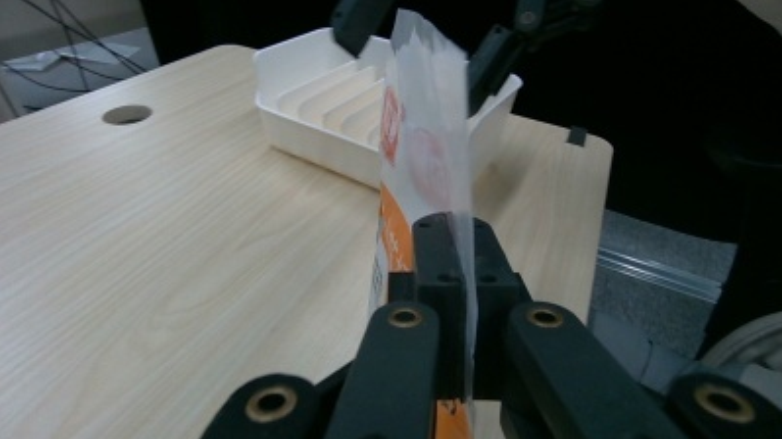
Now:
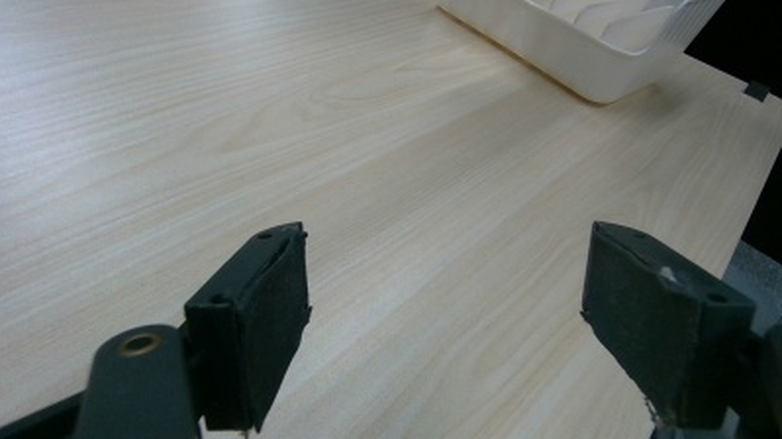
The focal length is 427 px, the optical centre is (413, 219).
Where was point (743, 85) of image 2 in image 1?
[566, 133]
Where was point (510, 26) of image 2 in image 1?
[341, 159]
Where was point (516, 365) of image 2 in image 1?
out of view
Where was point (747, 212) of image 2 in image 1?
[589, 284]
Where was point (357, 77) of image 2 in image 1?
[198, 274]
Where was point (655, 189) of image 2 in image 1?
hidden
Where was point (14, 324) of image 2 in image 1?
out of view
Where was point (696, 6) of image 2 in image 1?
[491, 115]
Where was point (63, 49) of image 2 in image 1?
out of view
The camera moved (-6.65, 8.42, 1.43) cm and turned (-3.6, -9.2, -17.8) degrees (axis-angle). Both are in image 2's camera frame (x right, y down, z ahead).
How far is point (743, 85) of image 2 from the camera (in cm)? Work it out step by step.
Same point in image 1: (566, 133)
Lens distortion: small
Without the rotation = (566, 133) rotated by (3.6, 9.2, 17.8) degrees = (676, 164)
Disparity in y = 164 - 85 = 79 px
Pixels from centre = 164 - 219 = -55 px
Depth = (focal length * move down - pixels from centre * move ahead) / disparity = (427 * 8.42 - (-55) * 1.43) / 79 = (3595.34 - (-78.65)) / 79 = 3673.99 / 79 = 46.5 cm
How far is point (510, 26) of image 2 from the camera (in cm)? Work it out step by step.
Same point in image 1: (341, 159)
Lens distortion: small
Without the rotation = (341, 159) rotated by (3.6, 9.2, 17.8) degrees = (435, 124)
Disparity in y = 124 - 26 = 98 px
Pixels from centre = 124 - 219 = -95 px
Depth = (focal length * move down - pixels from centre * move ahead) / disparity = (427 * 8.42 - (-95) * 1.43) / 98 = (3595.34 - (-135.85)) / 98 = 3731.19 / 98 = 38.1 cm
